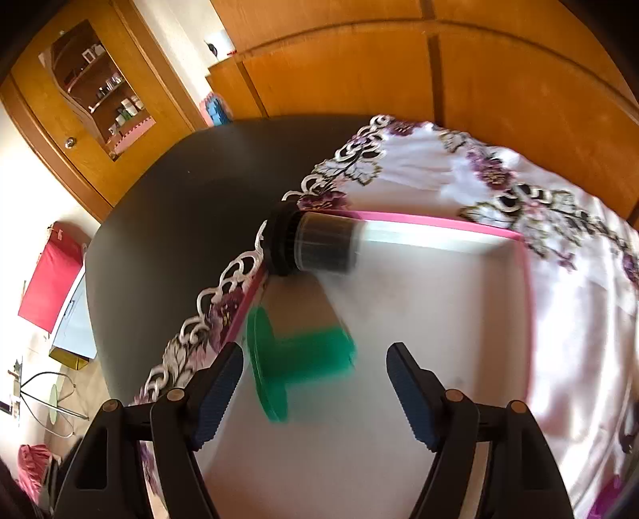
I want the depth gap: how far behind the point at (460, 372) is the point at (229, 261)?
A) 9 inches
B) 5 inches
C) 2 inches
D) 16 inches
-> B)
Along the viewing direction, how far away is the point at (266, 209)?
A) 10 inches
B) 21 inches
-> A)
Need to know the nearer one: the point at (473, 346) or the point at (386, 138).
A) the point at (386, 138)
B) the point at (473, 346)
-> B)
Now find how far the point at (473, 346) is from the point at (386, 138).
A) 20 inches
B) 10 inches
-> B)
